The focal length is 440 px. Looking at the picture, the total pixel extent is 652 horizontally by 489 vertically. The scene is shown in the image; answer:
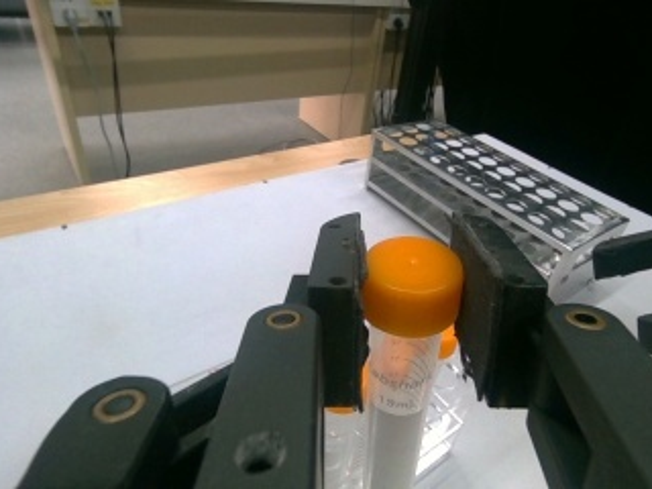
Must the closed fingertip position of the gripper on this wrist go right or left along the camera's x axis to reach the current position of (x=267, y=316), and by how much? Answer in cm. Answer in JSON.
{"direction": "left", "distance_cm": 2.8}

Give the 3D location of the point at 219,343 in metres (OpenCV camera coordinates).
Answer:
(-0.075, 0.070, 0.319)

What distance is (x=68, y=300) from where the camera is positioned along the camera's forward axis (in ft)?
1.115

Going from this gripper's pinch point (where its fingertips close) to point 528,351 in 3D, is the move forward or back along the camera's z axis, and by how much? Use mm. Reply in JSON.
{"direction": "back", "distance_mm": 32}

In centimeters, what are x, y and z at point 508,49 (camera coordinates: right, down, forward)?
(54.8, -58.5, 128.4)

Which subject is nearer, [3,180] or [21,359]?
[21,359]

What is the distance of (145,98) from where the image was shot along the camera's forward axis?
152.1cm

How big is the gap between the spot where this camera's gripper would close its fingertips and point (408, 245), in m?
0.003

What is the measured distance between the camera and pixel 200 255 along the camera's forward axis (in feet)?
1.295

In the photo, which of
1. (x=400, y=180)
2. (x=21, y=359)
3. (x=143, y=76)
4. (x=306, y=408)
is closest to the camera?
(x=306, y=408)

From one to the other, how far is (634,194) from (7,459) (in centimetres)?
124.3

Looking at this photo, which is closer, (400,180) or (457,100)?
(400,180)

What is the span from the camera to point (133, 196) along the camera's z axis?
49.6 centimetres

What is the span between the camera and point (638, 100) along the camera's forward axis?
0.978 m

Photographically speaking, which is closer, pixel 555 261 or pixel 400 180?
pixel 555 261

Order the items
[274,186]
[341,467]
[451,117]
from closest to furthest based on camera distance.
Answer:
[341,467]
[274,186]
[451,117]

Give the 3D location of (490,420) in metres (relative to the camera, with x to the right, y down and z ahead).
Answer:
(0.108, 0.116, 0.281)

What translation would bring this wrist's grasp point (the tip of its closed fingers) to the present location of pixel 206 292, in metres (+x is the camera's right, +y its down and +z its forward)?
(-0.112, 0.036, 0.249)

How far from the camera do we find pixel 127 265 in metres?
0.377

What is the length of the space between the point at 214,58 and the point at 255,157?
3.724 feet

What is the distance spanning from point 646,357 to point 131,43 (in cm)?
163.8

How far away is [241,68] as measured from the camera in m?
1.615

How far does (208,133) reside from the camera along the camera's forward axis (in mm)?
2264

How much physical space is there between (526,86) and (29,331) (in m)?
1.335

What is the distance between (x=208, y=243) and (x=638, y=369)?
1.256ft

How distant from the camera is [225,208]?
45.7 cm

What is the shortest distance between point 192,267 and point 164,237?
0.053 m
